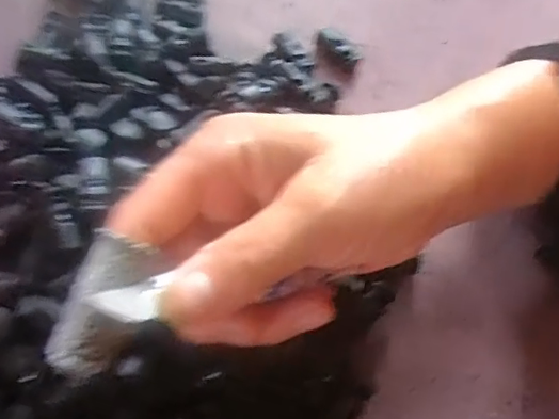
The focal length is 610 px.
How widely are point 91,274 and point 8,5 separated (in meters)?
0.211

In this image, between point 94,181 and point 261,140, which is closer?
point 261,140

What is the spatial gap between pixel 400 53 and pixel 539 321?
0.152 m

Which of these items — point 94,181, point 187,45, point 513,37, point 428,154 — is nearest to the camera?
point 428,154

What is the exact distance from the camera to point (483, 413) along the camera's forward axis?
9.92 inches

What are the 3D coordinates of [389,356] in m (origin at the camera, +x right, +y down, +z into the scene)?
(0.047, 0.063, 0.267)

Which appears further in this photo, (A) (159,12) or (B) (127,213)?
(A) (159,12)

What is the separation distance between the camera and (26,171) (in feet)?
0.828

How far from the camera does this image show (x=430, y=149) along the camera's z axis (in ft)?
0.674

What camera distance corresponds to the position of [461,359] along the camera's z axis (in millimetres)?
267

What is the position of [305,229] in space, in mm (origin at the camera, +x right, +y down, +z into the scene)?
(8, 6, 185)

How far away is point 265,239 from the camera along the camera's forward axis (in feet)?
0.600

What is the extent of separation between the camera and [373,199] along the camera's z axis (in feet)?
0.622

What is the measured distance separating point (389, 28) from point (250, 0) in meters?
0.079

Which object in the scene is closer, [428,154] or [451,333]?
[428,154]

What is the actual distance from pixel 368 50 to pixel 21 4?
0.189 metres

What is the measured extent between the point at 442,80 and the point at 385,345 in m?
0.146

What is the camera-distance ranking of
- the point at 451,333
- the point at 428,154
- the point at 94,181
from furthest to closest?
the point at 451,333, the point at 94,181, the point at 428,154

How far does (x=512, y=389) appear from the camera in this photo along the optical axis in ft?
0.849

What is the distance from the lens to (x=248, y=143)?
201mm

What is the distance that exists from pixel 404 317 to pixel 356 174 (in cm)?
10.9

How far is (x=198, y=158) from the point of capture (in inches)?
7.94

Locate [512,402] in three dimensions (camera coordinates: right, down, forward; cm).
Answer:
(9.5, 7.9, 25.6)
